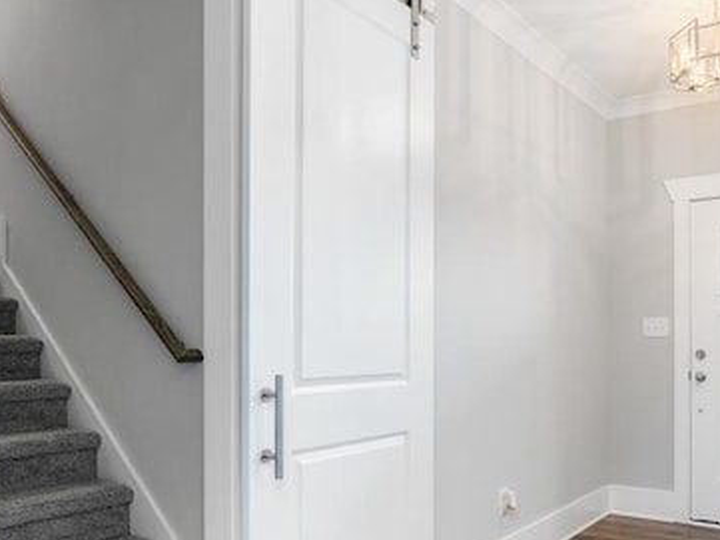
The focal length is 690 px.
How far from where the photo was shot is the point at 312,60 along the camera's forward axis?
7.53ft

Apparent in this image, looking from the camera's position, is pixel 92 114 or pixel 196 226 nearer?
pixel 196 226

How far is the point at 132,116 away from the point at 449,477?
187 centimetres

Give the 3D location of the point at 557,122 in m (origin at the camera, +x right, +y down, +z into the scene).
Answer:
(1.12, -0.83, 3.87)

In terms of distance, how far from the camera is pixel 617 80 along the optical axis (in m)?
4.06

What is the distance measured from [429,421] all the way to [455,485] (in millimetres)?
429

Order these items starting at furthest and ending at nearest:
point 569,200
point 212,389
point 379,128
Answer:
1. point 569,200
2. point 379,128
3. point 212,389

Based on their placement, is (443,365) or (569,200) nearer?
(443,365)

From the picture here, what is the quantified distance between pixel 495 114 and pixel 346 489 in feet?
6.36

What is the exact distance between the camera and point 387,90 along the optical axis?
258 centimetres

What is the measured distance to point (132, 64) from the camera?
2758mm

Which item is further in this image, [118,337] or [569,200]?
[569,200]

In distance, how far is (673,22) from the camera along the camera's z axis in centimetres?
329

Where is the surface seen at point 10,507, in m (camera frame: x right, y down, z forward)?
(-1.11, 0.77, 2.35)

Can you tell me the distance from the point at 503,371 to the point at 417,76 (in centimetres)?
141

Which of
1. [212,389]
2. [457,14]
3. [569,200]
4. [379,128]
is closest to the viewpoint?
[212,389]

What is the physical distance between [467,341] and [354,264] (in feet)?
2.85

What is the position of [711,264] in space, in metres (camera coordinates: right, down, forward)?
(2.12, -0.04, 3.96)

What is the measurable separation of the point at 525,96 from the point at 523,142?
0.79 feet

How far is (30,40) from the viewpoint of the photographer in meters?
3.33

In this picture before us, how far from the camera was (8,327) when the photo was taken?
3.28 m

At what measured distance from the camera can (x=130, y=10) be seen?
2.79 meters

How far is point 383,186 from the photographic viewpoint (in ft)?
8.31
